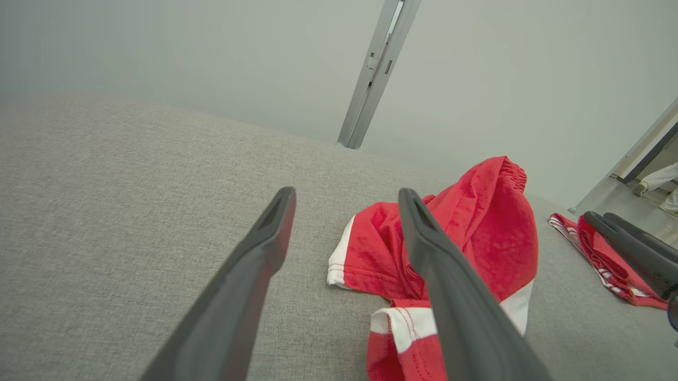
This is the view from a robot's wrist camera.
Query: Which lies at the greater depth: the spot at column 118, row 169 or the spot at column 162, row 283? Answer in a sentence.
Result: Out of the spot at column 118, row 169 and the spot at column 162, row 283, the one further from the camera is the spot at column 118, row 169.
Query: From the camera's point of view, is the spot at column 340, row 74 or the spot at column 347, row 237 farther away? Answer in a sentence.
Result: For the spot at column 347, row 237 versus the spot at column 340, row 74, the deeper object is the spot at column 340, row 74.
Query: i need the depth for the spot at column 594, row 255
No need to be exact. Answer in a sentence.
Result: The depth of the spot at column 594, row 255 is 39 cm.
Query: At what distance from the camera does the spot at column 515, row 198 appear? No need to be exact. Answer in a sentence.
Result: The spot at column 515, row 198 has a depth from the camera of 26 cm.
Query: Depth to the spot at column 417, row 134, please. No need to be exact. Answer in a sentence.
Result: The distance between the lens and the spot at column 417, row 134 is 78 cm.
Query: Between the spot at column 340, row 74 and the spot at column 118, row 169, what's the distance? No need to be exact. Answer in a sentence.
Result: Between the spot at column 340, row 74 and the spot at column 118, row 169, the distance is 55 cm.
